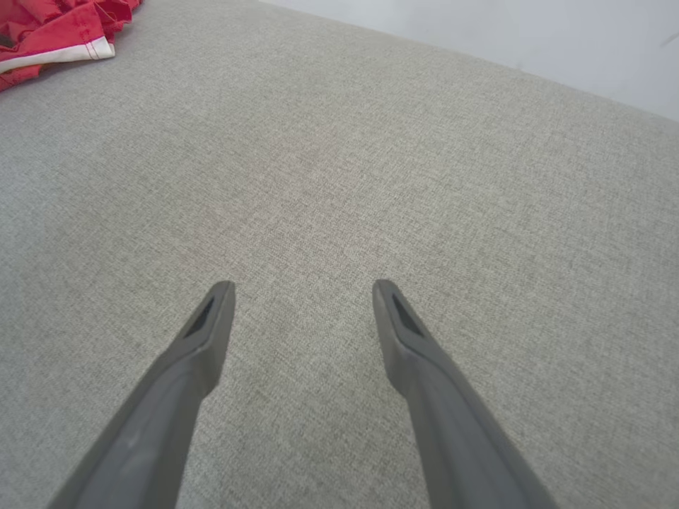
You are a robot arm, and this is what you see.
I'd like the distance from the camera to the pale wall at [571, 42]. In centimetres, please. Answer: 36.0
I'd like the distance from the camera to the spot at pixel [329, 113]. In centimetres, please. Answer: 21.3
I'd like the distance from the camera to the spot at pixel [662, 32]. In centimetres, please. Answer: 31.7
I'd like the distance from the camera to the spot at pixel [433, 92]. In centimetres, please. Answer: 23.1
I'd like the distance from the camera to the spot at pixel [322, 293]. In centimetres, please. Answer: 14.8
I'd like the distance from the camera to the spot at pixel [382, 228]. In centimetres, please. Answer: 16.6
